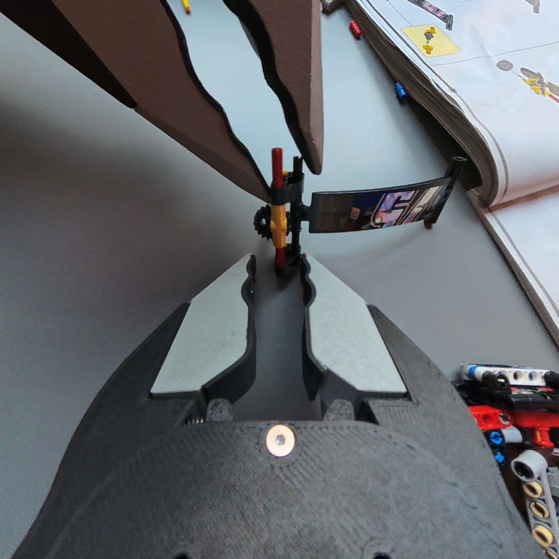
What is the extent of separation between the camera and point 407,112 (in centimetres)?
18.4

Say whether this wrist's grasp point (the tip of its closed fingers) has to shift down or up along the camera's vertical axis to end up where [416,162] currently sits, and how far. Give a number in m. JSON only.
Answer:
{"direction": "up", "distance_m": 0.073}

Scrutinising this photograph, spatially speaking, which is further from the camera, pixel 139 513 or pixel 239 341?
pixel 239 341

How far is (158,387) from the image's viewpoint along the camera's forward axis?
64mm

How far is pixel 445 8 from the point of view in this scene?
0.200 meters

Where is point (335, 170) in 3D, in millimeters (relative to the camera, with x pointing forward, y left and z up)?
(172, -41, 80)

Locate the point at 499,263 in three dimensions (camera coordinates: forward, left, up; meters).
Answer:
(0.156, -0.146, 0.010)

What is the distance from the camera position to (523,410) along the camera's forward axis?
10.4 centimetres

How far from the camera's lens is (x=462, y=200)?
6.57 inches

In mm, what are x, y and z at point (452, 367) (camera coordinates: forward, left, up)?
(140, -103, -52)

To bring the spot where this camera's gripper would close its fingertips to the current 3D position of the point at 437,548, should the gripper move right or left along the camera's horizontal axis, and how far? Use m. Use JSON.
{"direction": "right", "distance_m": 0.026}

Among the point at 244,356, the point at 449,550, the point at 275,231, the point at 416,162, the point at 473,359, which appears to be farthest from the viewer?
the point at 416,162

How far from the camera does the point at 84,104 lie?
18.2cm

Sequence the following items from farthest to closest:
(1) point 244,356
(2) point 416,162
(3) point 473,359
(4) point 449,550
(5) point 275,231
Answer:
(2) point 416,162 → (3) point 473,359 → (5) point 275,231 → (1) point 244,356 → (4) point 449,550

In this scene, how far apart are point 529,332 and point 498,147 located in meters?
0.116

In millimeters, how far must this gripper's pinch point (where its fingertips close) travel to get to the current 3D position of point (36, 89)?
237

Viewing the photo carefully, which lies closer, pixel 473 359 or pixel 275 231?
pixel 275 231

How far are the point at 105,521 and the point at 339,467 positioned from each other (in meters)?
0.042

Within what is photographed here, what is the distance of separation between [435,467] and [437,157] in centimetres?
20.2

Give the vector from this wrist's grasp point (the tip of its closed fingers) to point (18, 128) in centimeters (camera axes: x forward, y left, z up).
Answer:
(2.3, 19.5, 9.9)

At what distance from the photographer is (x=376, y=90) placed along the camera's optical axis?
0.189 m

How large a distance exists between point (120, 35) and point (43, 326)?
15.8 cm

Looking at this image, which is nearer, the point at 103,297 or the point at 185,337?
the point at 185,337

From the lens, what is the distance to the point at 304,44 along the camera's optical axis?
0.254 ft

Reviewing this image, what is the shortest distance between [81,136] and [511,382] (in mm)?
316

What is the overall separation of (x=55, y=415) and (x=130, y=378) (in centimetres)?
11.6

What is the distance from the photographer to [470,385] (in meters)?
0.126
